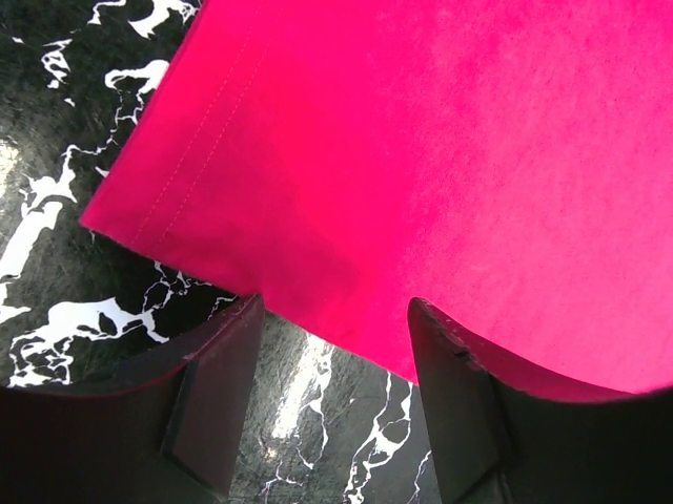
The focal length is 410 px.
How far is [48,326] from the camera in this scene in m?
0.12

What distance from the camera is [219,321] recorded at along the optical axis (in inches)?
4.43

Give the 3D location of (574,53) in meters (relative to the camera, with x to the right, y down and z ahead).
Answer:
(0.122, -0.104, 0.208)

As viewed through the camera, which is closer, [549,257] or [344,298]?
[344,298]

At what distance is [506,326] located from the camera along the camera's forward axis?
22.3cm

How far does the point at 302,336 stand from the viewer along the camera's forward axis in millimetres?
165

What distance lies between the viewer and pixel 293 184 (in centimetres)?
14.8

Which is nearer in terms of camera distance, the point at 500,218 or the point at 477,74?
the point at 477,74

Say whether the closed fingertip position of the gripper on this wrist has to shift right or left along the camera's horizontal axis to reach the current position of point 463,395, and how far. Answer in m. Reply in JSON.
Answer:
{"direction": "right", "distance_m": 0.029}

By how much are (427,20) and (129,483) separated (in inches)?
6.93

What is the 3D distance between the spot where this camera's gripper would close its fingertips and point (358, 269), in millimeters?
26

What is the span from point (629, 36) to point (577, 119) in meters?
0.06

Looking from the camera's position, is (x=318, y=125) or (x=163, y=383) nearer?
(x=163, y=383)

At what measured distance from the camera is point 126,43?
119 millimetres

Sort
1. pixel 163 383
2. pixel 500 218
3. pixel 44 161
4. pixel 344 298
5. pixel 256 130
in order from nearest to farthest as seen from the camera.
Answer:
pixel 163 383 → pixel 44 161 → pixel 256 130 → pixel 344 298 → pixel 500 218

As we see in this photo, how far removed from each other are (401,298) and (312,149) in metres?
0.08

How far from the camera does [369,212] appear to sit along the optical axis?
16.6 cm

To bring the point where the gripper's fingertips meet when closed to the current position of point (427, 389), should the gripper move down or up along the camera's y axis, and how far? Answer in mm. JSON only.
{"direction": "down", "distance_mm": 21}

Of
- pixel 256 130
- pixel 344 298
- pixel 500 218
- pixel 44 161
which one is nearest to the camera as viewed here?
pixel 44 161

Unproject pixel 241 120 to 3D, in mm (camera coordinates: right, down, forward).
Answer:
(-32, -45, 136)

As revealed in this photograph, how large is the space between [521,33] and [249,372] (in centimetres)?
18.9

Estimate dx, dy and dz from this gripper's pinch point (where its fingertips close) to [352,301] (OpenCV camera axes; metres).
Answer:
(0.008, 0.000, 0.023)

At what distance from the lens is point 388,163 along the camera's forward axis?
0.17 m

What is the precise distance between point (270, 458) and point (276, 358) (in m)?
0.04

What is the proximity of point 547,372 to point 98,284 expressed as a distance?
0.13m

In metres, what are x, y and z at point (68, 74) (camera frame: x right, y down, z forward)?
(-0.075, -0.051, 0.113)

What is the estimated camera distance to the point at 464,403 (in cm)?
8.9
